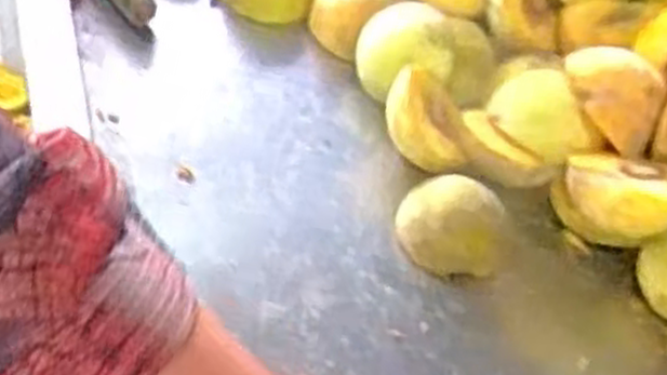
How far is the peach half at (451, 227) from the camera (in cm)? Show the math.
Endpoints: (393, 227), (510, 227)
Real size ≈ 6.2 cm
Size in the image = 510 − 393 = 117 px
Focal length ≈ 860 px
Distance = focal length × real size ÷ size in the image = 860 × 6.2 ÷ 117 = 45.6 cm
